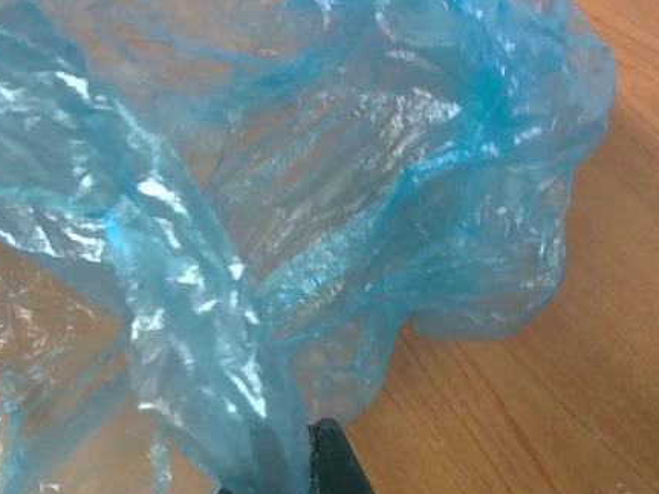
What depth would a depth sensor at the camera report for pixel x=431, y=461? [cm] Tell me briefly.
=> Approximately 26.4 cm.
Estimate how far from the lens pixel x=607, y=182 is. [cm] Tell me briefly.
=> 33.2 cm, roughly.
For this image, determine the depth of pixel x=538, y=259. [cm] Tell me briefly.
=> Looks like 29.5 cm.
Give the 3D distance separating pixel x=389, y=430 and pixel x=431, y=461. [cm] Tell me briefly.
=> Somewhere around 2.2 cm.
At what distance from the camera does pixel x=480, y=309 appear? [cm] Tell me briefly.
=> Close to 28.8 cm.
